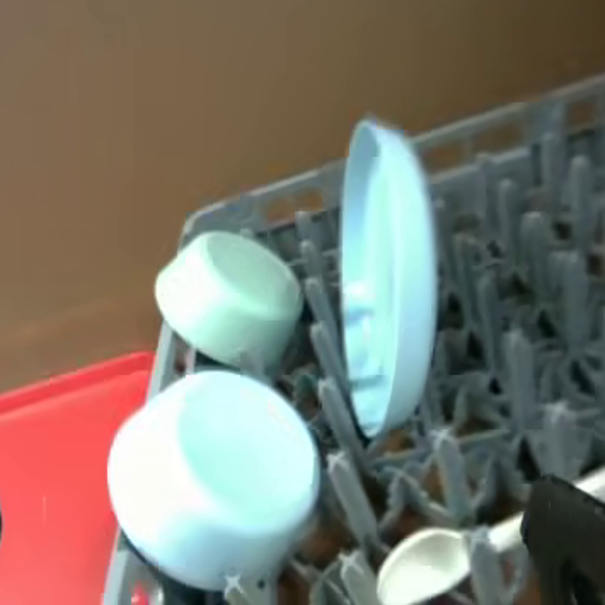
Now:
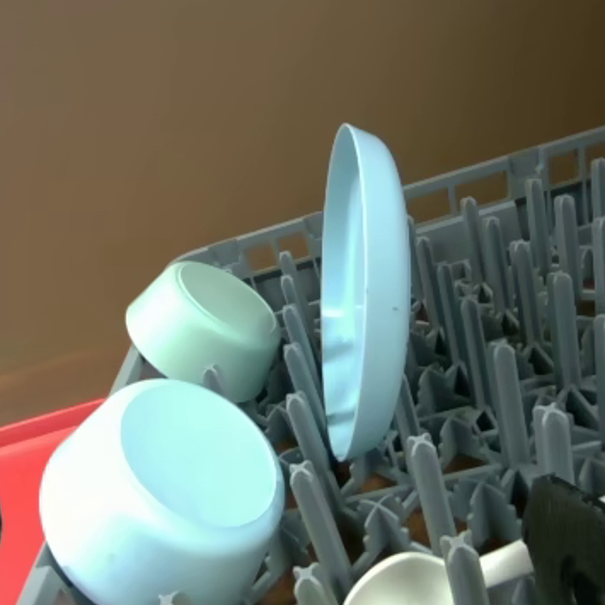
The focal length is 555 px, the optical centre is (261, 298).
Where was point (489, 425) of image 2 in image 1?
[500, 390]
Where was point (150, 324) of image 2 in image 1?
[182, 303]
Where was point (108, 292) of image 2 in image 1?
[125, 243]
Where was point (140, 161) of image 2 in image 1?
[149, 113]
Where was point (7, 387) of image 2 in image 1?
[36, 337]
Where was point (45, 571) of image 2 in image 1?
[125, 555]
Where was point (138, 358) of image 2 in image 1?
[173, 335]
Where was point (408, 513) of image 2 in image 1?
[426, 474]
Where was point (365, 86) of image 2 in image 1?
[379, 26]
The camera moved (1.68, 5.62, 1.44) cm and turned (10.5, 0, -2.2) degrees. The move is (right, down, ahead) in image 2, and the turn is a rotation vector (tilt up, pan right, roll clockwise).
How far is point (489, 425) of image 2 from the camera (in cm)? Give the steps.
Match in image 1: (500, 390)
Lens distortion: small
Corrected for the turn = (500, 390) rotated by (-10.5, 0, 2.2) degrees = (506, 509)
Parallax in y = 509 - 425 = 84 px
Pixels from centre = 509 - 298 = 211 px
Depth = (focal length × move down - pixels from centre × move ahead) / parallax = (555 × 5.62 - 211 × 1.44) / 84 = (3119.1 - 303.84) / 84 = 2815.26 / 84 = 33.5 cm
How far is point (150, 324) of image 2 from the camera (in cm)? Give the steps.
Match in image 1: (182, 303)
Lens distortion: small
Corrected for the turn = (182, 303) rotated by (-10.5, 0, 2.2) degrees = (178, 403)
Parallax in y = 403 - 324 = 79 px
Pixels from centre = 403 - 298 = 105 px
Depth = (focal length × move down - pixels from centre × move ahead) / parallax = (555 × 5.62 - 105 × 1.44) / 79 = (3119.1 - 151.2) / 79 = 2967.9 / 79 = 37.6 cm
